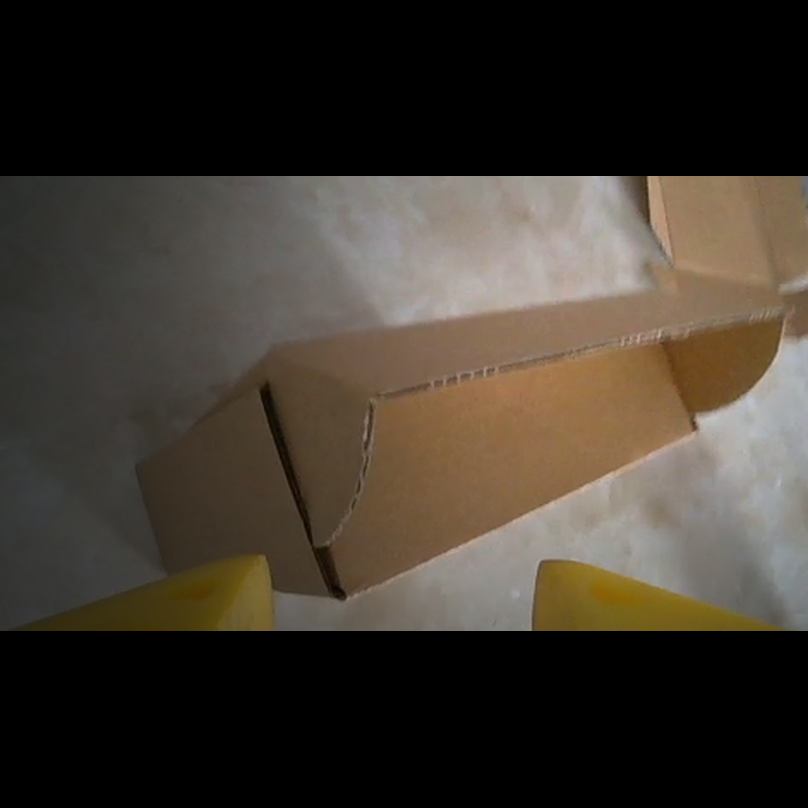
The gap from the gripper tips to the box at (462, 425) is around 9.0 cm.
